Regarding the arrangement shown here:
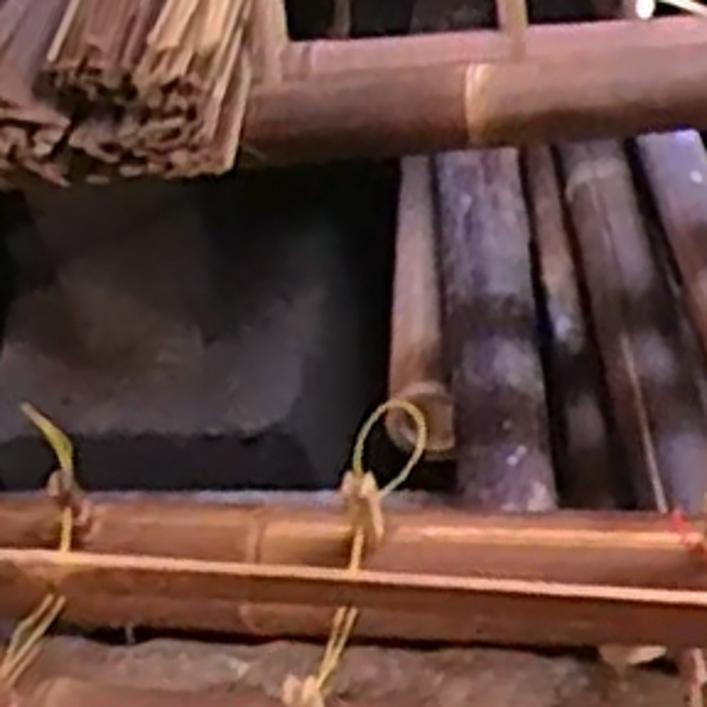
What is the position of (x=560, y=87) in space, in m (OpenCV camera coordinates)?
(0.148, -0.190, 1.038)

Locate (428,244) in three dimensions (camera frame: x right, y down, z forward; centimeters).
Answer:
(8.2, -11.9, 160.3)

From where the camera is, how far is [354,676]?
1412 mm

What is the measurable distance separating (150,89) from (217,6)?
0.274ft

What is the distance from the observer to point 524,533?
761mm

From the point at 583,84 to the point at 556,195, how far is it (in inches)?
20.66

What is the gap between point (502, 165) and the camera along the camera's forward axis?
62.21 inches

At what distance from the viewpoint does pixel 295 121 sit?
1.048 m

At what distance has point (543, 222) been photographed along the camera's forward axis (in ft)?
5.113

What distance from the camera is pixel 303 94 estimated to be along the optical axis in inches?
41.07

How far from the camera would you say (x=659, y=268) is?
1441mm

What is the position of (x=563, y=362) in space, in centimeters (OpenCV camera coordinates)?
(21.0, 0.8, 146.9)

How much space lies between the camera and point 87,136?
1.018 meters

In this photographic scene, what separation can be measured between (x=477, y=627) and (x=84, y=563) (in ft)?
0.657

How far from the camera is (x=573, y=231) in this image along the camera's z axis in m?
1.530

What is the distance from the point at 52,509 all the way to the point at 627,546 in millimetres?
301
